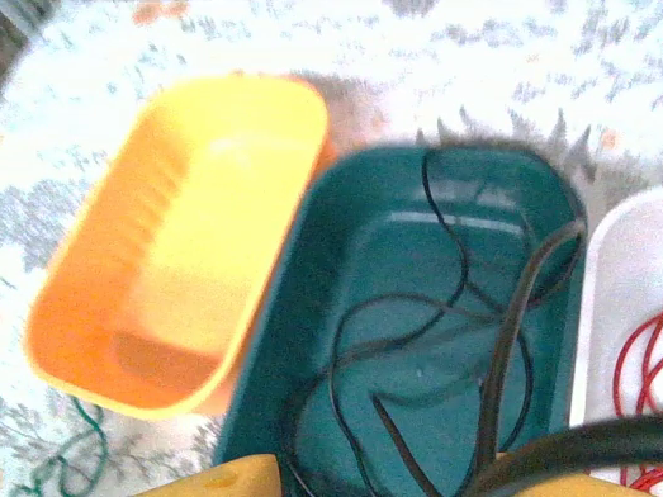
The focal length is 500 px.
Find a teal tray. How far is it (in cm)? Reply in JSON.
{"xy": [347, 247], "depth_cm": 34.7}
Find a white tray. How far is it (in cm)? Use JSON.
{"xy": [626, 260], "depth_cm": 29.3}
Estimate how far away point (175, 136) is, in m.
0.397
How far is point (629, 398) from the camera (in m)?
0.272
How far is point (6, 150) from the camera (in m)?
0.504
